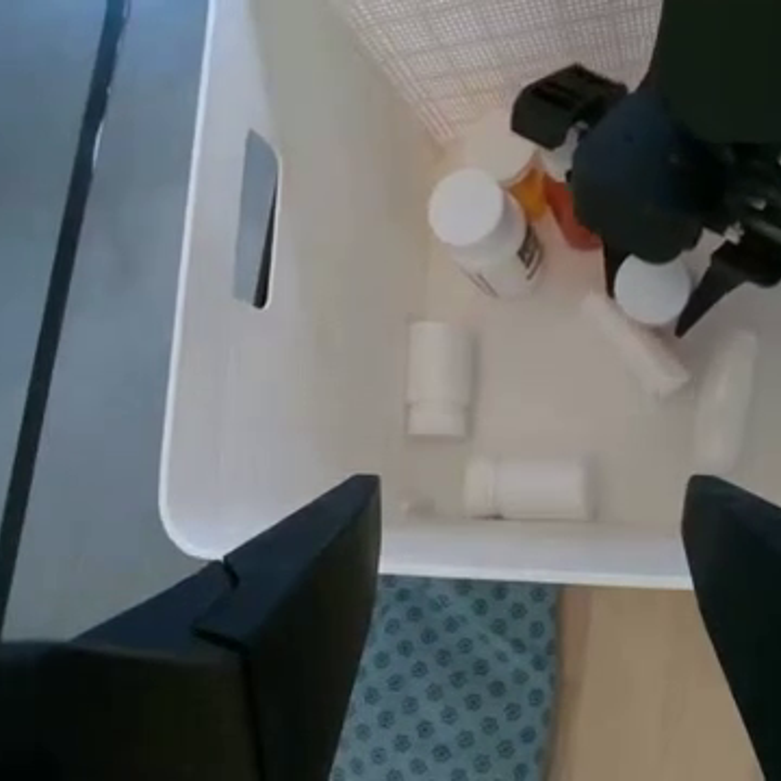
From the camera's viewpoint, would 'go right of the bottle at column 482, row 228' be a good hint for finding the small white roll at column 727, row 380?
Yes
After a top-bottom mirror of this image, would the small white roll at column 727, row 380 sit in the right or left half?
Right
